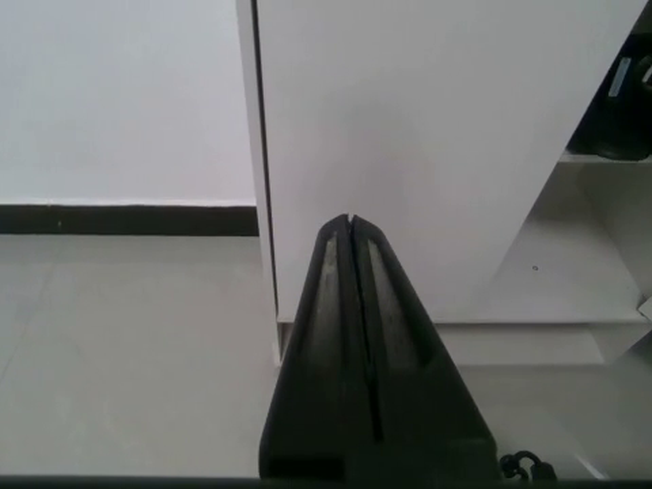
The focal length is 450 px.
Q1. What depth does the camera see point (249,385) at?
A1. Around 534 millimeters

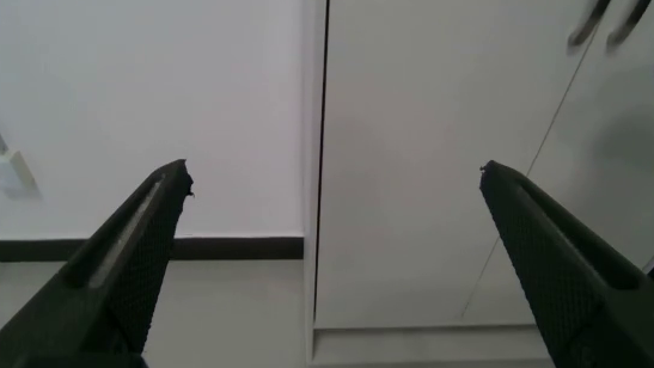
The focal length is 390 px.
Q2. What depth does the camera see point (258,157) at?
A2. Around 620 millimeters

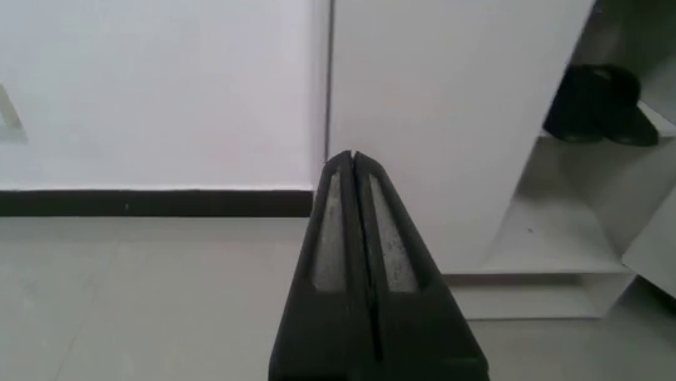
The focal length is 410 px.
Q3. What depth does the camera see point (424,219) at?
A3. Around 473 millimeters

